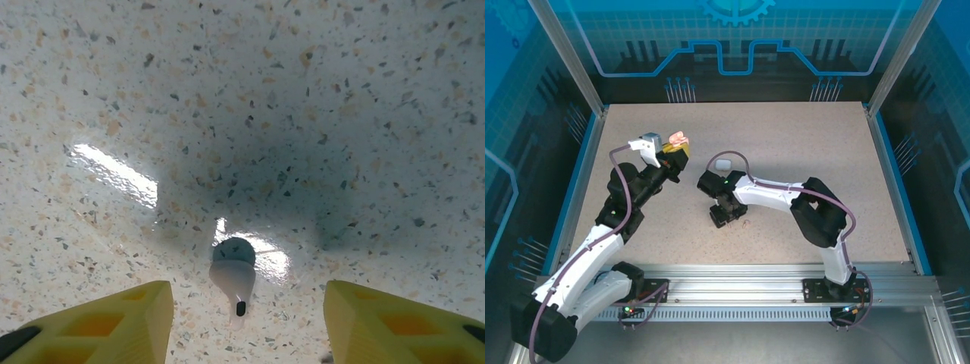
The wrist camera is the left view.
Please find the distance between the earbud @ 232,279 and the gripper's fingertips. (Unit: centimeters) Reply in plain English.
My estimate: 1cm.
